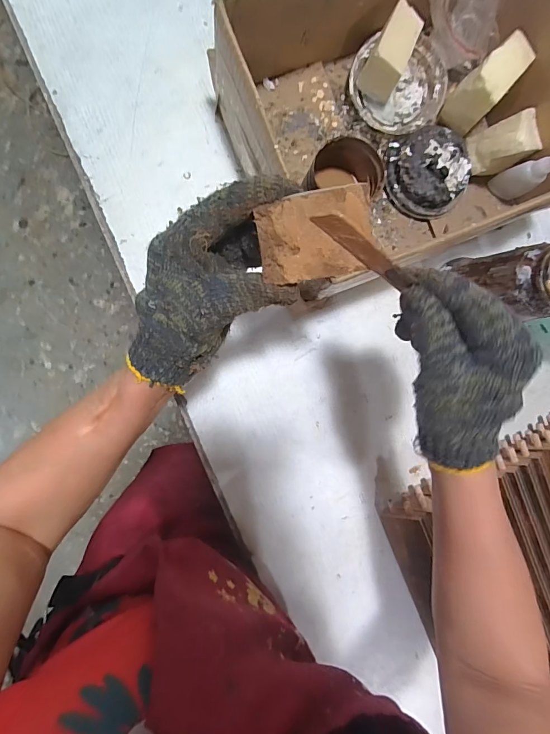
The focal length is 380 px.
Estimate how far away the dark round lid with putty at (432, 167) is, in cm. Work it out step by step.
Edge pixels: (428, 124), (428, 221)
Physical span ≈ 11.1 cm
Span in the image = 221 - 124 = 97 px
Depth = focal length * physical span / span in the image = 380 * 11.1 / 97 = 43.5 cm
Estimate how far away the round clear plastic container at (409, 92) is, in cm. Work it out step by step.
Edge pixels: (379, 32), (379, 132)
Physical span ≈ 11.2 cm
Span in the image = 132 - 32 = 100 px
Depth = focal length * physical span / span in the image = 380 * 11.2 / 100 = 42.6 cm
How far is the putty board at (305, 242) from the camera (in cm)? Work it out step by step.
Edge pixels: (258, 244), (372, 227)
Physical span ≈ 7.0 cm
Span in the image = sqrt((372 - 258)^2 + (244 - 227)^2) = 115 px
Depth = focal length * physical span / span in the image = 380 * 7.0 / 115 = 23.1 cm
